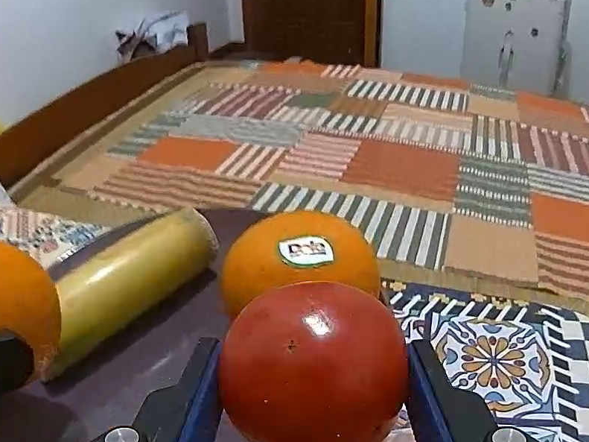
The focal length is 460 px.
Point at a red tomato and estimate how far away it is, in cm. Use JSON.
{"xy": [313, 359], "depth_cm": 9.8}
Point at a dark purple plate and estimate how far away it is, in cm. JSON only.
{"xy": [45, 420], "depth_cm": 16.5}
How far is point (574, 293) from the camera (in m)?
0.50
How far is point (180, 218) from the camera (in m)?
0.23
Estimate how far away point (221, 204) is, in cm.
67.8
